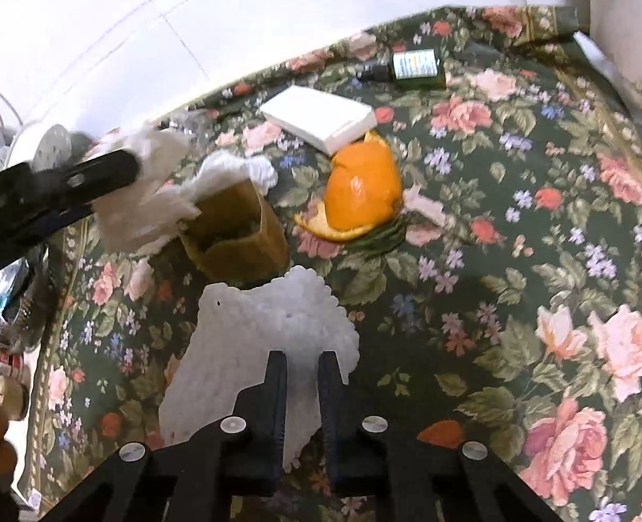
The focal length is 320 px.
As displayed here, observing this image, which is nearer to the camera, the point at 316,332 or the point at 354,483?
the point at 354,483

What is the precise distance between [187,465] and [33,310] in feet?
1.384

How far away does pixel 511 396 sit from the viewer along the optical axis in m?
0.141

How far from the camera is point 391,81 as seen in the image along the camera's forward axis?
0.292 metres

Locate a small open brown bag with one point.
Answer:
(235, 230)

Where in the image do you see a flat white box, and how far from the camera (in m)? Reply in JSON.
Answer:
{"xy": [317, 117], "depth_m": 0.259}

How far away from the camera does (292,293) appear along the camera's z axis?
5.78 inches

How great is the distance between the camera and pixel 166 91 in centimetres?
37.2

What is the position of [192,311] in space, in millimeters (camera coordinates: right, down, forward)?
(-103, 39, 241)

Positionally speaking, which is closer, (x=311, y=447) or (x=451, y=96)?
(x=311, y=447)

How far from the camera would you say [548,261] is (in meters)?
0.168

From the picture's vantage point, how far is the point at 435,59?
0.249m

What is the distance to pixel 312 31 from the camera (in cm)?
31.8

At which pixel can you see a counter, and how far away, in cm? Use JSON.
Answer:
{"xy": [543, 230], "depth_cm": 17.9}

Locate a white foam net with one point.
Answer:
(264, 324)

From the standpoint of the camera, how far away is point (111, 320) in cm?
27.3

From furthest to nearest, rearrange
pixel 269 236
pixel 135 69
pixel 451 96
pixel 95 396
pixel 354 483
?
pixel 135 69 → pixel 451 96 → pixel 95 396 → pixel 269 236 → pixel 354 483

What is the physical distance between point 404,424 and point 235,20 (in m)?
0.427

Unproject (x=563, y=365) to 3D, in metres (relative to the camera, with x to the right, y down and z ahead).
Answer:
(0.138, 0.055, 0.137)

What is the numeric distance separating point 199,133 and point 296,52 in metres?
0.161

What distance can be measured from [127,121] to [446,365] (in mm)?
520
